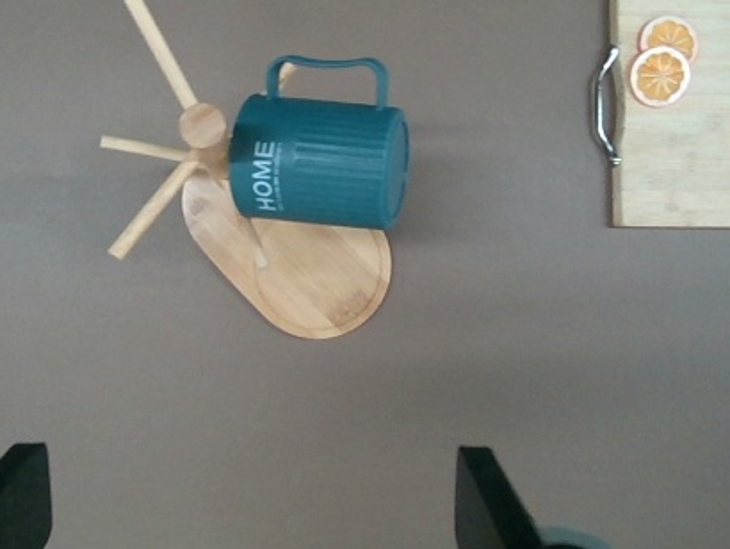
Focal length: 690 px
[INFO] the cup at [319, 163] distance to camera (cm): 40.4
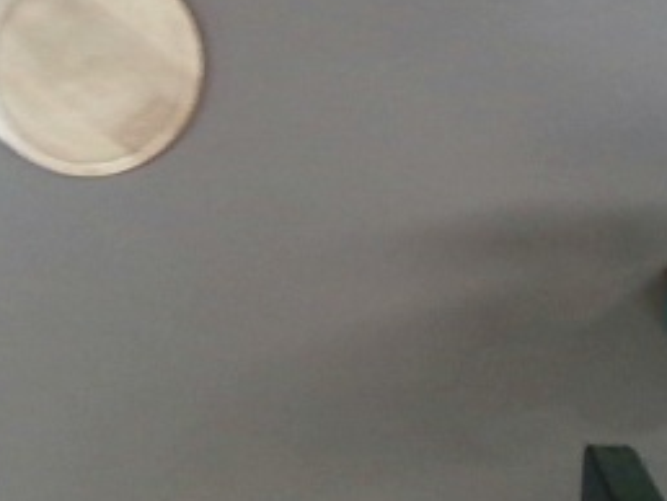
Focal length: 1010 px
[INFO] the spot at pixel [241, 166] distance to camera (cm): 63.4
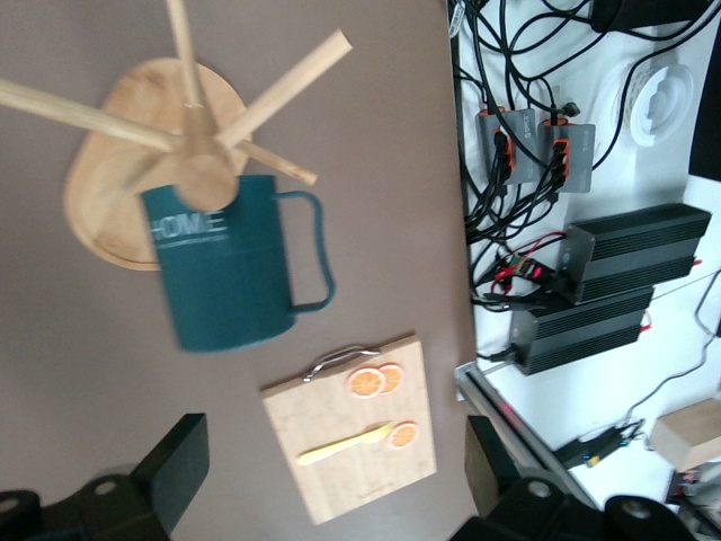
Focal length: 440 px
[INFO] the spot at pixel [389, 324] distance to camera (cm): 63.0
